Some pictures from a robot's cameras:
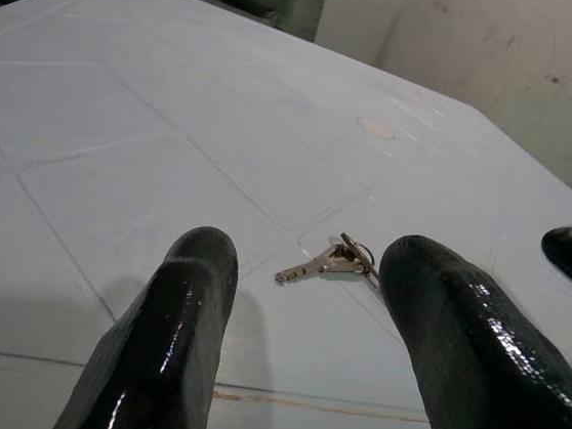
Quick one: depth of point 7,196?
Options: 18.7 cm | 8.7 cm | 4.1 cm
18.7 cm
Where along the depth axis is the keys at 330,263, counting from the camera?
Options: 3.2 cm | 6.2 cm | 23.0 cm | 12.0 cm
23.0 cm
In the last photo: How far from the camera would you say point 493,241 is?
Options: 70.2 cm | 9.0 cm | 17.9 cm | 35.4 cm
35.4 cm
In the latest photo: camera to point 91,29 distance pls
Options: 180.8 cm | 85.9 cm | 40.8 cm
40.8 cm
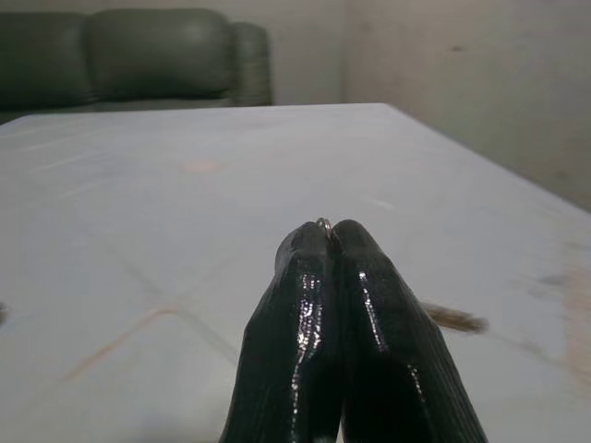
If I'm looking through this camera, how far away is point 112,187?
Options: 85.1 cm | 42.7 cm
42.7 cm
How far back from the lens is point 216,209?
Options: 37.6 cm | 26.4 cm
37.6 cm
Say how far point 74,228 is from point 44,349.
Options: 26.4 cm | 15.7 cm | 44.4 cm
15.7 cm
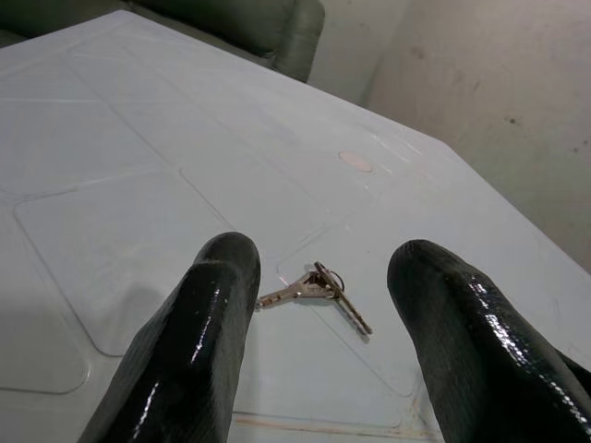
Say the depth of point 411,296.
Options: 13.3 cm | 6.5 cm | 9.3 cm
9.3 cm
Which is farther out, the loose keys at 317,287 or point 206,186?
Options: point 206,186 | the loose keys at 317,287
point 206,186
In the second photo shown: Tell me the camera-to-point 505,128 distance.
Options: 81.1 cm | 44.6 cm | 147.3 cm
81.1 cm
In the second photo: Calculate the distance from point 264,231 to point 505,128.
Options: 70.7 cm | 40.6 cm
70.7 cm
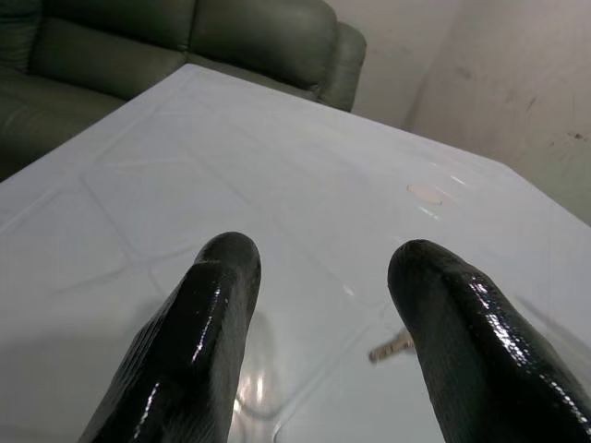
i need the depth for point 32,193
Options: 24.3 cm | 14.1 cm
24.3 cm
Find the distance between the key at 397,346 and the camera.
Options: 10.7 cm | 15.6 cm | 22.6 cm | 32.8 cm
22.6 cm
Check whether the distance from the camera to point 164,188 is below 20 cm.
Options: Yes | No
No
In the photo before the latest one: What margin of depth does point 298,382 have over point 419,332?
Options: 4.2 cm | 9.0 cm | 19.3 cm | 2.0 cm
9.0 cm
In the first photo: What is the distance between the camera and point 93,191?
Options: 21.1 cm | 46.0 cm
21.1 cm
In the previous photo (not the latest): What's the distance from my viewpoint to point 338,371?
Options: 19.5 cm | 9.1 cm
19.5 cm
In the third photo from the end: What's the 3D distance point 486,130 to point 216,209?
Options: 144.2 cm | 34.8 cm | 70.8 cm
70.8 cm
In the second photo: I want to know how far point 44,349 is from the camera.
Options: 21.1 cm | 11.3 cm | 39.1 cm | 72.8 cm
21.1 cm
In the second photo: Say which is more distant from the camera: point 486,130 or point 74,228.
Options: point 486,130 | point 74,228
point 486,130
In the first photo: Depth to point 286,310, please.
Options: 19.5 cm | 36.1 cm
19.5 cm
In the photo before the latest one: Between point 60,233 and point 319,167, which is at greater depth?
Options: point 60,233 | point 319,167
point 319,167
